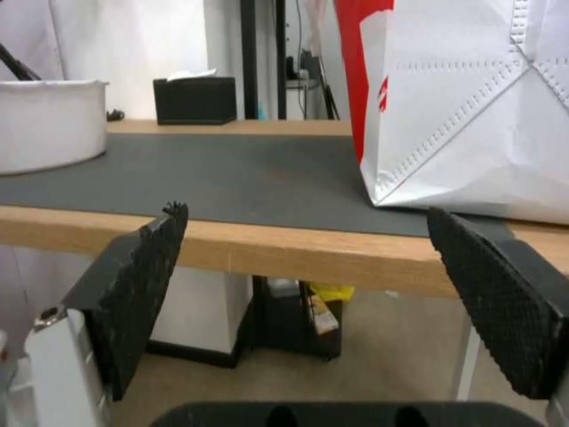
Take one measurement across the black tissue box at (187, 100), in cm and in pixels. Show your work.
Real span ≈ 22.3 cm
Edge pixels: (155, 100), (236, 100)
Span in the image = 236 − 155 = 81 px
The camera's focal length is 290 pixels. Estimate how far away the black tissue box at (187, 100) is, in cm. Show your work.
Depth = focal length × real span / span in the image = 290 × 22.3 / 81 = 79.8 cm
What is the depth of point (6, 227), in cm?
29.0
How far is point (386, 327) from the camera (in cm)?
134.2
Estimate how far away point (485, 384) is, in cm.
108.5
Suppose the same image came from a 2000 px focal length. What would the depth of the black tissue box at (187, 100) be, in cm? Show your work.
Depth = focal length × real span / span in the image = 2000 × 22.3 / 81 = 550.6 cm
